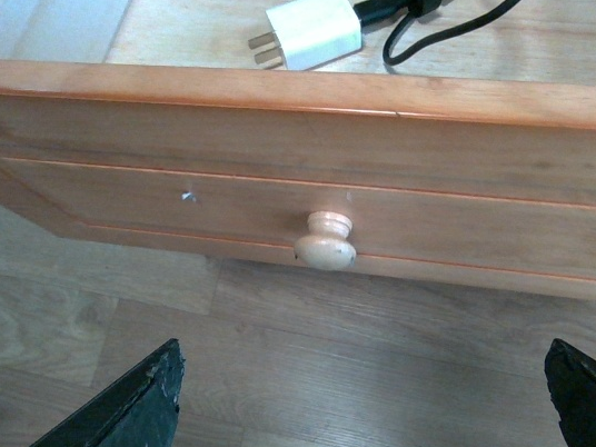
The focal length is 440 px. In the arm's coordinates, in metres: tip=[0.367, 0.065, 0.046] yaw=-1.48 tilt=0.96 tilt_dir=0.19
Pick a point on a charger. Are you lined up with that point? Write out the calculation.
Charger: pixel (314, 28)
Spot straight below the gripper: (379, 432)
Gap right in the image: about -0.023 m
Gap up in the image: about 0.194 m
Image right, in the arm's axes = (cos(yaw), sin(yaw)) = (cos(-1.48), sin(-1.48)) = (0.091, -0.996)
Image up, in the arm's axes = (-sin(yaw), cos(yaw)) = (0.996, 0.091)
Move = gap right * image right + gap up * image up = -0.023 * (0.091, -0.996) + 0.194 * (0.996, 0.091) = (0.191, 0.041) m
Target = tip + move = (0.367, 0.065) + (0.191, 0.041) = (0.558, 0.106) m
Length of the move = sqrt(0.191^2 + 0.041^2) = 0.195 m
Lined up (within 0.02 m)? 0.195 >= 0.02, so no
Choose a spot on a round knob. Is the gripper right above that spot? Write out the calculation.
Round knob: pixel (326, 240)
Spot straight below the gripper: (379, 432)
Gap right in the image: about -0.013 m
Gap up in the image: about 0.053 m
Image right, in the arm's axes = (cos(yaw), sin(yaw)) = (cos(-1.48), sin(-1.48)) = (0.091, -0.996)
Image up, in the arm's axes = (-sin(yaw), cos(yaw)) = (0.996, 0.091)
Move = gap right * image right + gap up * image up = -0.013 * (0.091, -0.996) + 0.053 * (0.996, 0.091) = (0.052, 0.018) m
Target = tip + move = (0.367, 0.065) + (0.052, 0.018) = (0.419, 0.083) m
Length of the move = sqrt(0.052^2 + 0.018^2) = 0.055 m
Lined up (within 0.02 m)? 0.055 >= 0.02, so no
